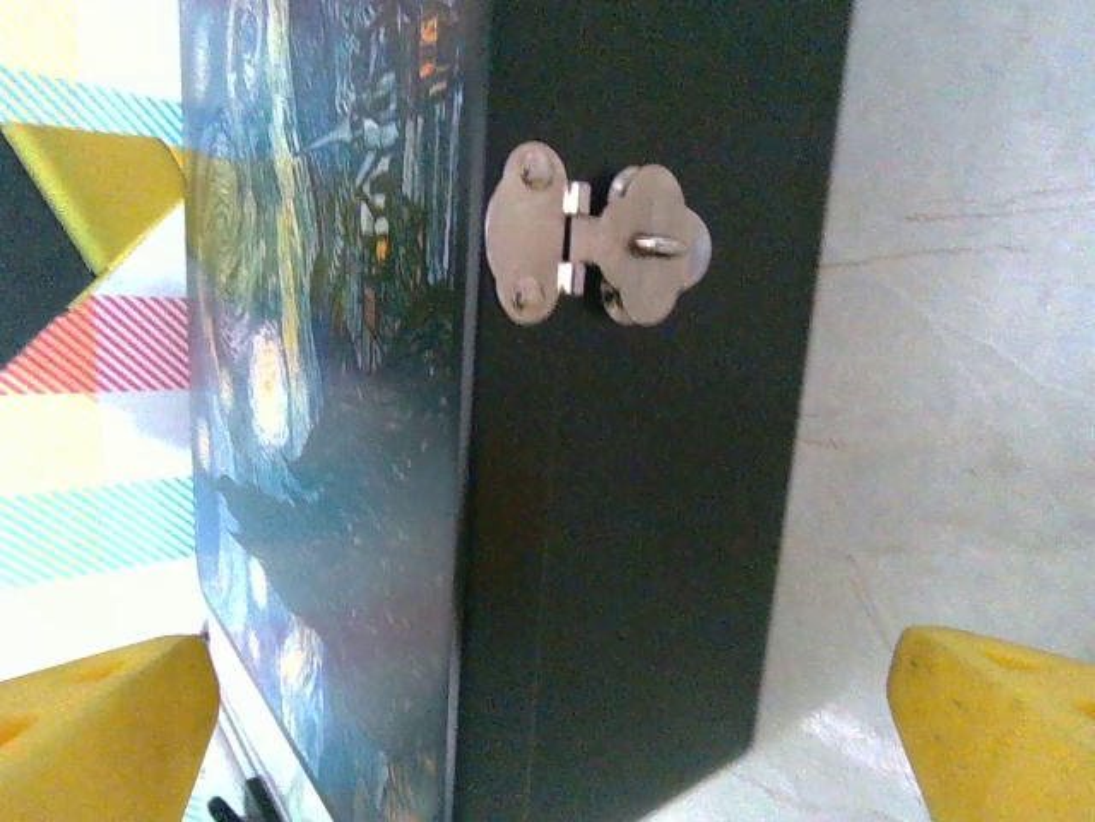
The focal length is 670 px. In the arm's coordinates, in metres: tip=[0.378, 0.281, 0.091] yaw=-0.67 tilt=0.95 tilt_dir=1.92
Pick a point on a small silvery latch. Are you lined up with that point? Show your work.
Small silvery latch: at (594, 237)
Where the gripper would land if lowered straight down: (827, 571)
Error right in the picture ≈ 0.003 m
Error up in the picture ≈ 0.059 m
Picture right, in the arm's axes = (cos(yaw), sin(yaw)) = (cos(-0.67), sin(-0.67)) = (0.784, -0.621)
Picture up, in the arm's axes = (-sin(yaw), cos(yaw)) = (0.621, 0.784)
Move = error right × picture right + error up × picture up = 0.003 × (0.784, -0.621) + 0.059 × (0.621, 0.784) = (0.039, 0.044) m
New position = tip + move = (0.378, 0.281) + (0.039, 0.044) = (0.417, 0.325) m
Length of the move = √(0.039² + 0.044²) = 0.059 m
Lined up (within 0.02 m)? 0.059 ≥ 0.02, so no
